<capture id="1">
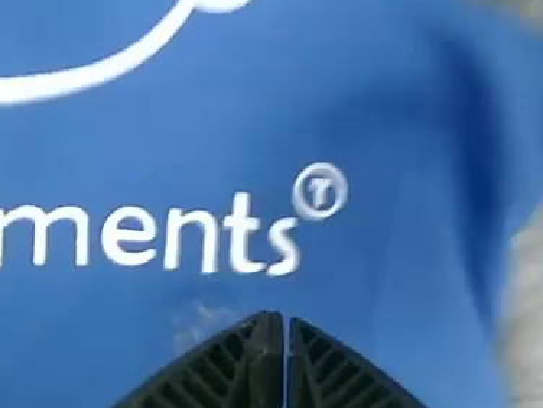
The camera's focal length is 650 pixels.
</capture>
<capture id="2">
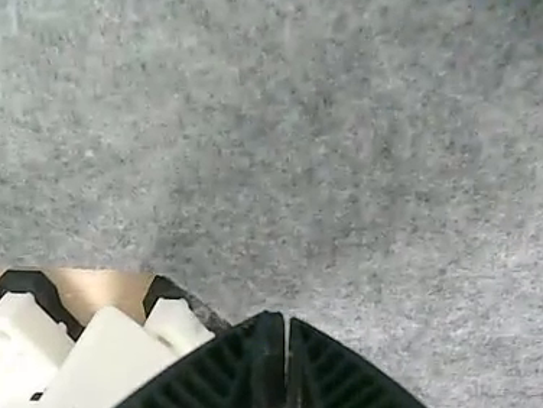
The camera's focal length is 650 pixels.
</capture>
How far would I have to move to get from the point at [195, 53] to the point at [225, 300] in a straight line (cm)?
roughly 8.3 cm
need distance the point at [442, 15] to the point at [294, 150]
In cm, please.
roughly 5.5 cm
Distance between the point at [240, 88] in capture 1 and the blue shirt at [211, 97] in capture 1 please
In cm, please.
roughly 0.7 cm
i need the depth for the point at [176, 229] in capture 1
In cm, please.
roughly 15.7 cm
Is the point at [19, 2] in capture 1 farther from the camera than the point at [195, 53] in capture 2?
nope
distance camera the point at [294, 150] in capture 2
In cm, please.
roughly 19.0 cm
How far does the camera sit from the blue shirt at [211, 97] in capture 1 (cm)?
roughly 15.3 cm
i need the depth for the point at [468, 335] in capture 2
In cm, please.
roughly 21.1 cm
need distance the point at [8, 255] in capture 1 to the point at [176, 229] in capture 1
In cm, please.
roughly 3.8 cm
